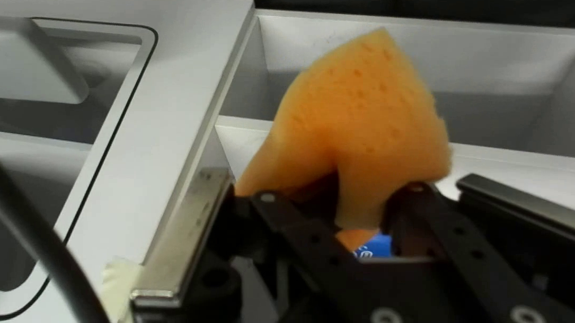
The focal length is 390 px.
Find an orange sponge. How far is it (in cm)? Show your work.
Location: (364, 116)
Endpoints: (289, 86), (388, 202)
Span in pixels = sqrt((388 - 289)^2 + (202 - 86)^2) = 153 px
Real span ≈ 5.3 cm
Distance from the camera = focal length * real span / span in pixels = 390 * 5.3 / 153 = 13.5 cm
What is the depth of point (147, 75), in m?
0.276
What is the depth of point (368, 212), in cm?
10.8
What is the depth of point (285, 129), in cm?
13.7
